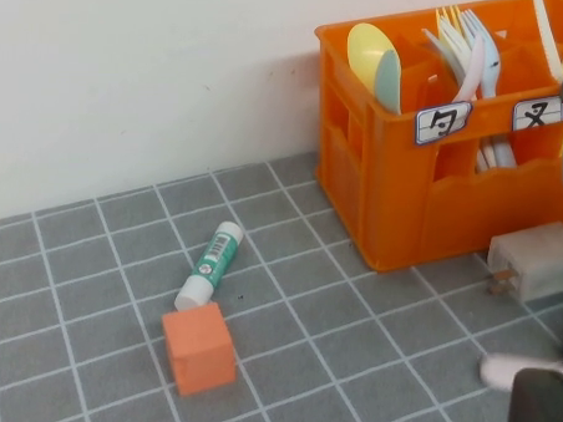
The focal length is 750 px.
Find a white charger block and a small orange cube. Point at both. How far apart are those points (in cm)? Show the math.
White charger block: at (547, 260), depth ≈ 51.5 cm
Small orange cube: at (196, 334), depth ≈ 46.0 cm
Gap across the image ≈ 23.8 cm
Depth gap = 51.5 - 46.0 = 5.5 cm
Total distance = sqrt(gap across the image^2 + depth gap^2) = sqrt(23.8^2 + 5.5^2) = 24.4 cm
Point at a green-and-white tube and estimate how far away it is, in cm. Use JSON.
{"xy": [201, 284], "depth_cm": 52.3}
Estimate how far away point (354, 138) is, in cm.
53.6
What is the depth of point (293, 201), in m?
0.62
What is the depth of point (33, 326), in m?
0.52
